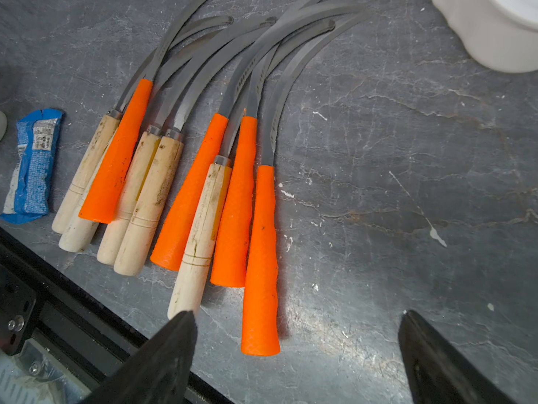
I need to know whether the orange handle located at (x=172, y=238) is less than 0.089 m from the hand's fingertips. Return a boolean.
False
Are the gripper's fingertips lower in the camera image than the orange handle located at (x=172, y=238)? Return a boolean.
True
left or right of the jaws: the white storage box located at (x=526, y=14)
Right
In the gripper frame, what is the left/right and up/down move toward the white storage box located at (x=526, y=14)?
0.116 m right and 0.104 m up
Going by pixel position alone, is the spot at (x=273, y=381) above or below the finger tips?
Below
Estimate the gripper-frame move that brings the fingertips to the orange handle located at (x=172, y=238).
0.119 m left, 0.055 m down and 0.119 m forward
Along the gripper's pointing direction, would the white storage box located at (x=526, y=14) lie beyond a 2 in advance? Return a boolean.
True
